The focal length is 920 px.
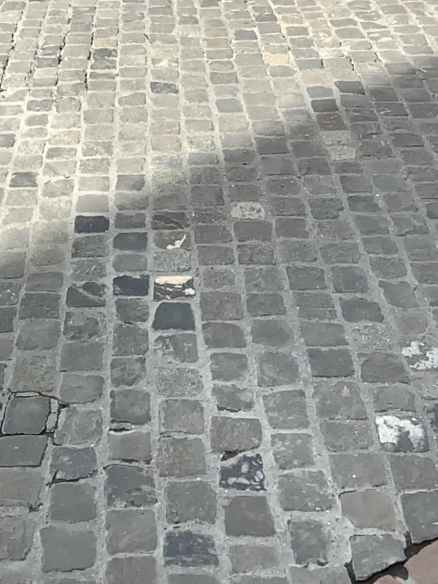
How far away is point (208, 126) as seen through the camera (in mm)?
2948

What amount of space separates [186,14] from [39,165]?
1271mm

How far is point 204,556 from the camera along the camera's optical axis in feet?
5.58

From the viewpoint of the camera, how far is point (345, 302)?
7.45ft

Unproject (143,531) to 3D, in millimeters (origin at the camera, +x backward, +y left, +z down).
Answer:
(-1738, 141, 440)

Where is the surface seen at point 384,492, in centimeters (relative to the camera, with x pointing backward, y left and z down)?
(-183, -32, 38)

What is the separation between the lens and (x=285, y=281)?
7.64 feet

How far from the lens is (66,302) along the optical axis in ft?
7.38

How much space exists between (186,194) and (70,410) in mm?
873

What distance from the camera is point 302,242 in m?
2.46

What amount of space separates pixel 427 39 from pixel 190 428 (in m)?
2.17

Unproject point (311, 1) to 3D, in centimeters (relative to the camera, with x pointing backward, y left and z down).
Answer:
(-381, -39, -123)

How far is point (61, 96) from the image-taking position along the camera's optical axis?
3097mm

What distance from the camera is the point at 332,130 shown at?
294cm

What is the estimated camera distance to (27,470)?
1838mm
